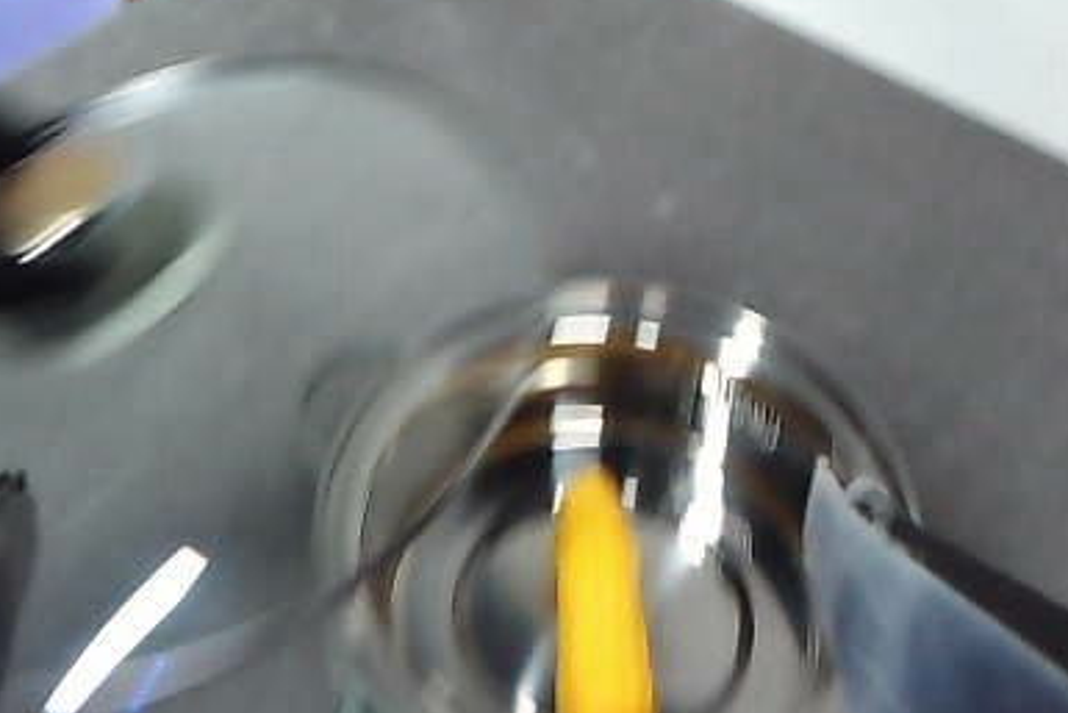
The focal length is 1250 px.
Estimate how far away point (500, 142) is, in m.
0.826
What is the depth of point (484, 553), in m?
0.601
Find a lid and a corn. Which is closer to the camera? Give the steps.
Lid: pixel (259, 242), depth ≈ 78.2 cm
Corn: pixel (603, 617), depth ≈ 51.1 cm
Depths: 51.1 < 78.2
Answer: corn
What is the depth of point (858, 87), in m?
0.838
